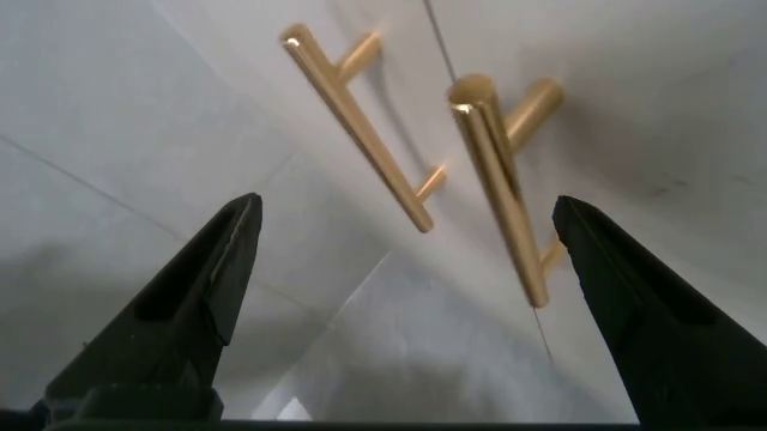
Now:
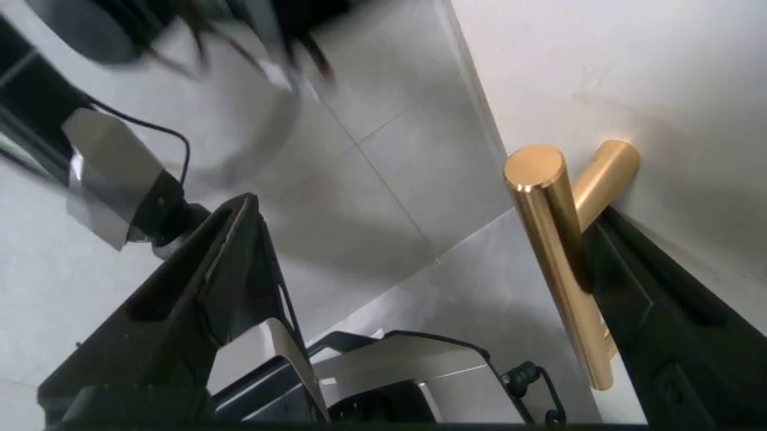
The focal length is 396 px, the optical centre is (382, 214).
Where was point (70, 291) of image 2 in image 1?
out of view
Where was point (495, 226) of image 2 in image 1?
[375, 276]
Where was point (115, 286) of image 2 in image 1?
out of view
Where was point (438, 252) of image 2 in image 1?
[327, 319]
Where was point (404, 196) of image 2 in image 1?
[275, 283]
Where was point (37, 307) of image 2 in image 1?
out of view
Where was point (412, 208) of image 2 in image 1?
[287, 291]
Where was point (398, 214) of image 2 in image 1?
[275, 301]
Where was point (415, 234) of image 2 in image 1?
[298, 312]
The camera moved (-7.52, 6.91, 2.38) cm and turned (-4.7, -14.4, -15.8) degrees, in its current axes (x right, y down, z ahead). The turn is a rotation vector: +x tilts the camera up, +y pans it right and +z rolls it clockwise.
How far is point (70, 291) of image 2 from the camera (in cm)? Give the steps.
Same point in image 1: out of view, so can't triangulate
Depth by eye: about 72.4 cm
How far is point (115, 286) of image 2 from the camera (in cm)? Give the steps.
Same point in image 1: out of view, so can't triangulate
Depth by eye: about 74.5 cm
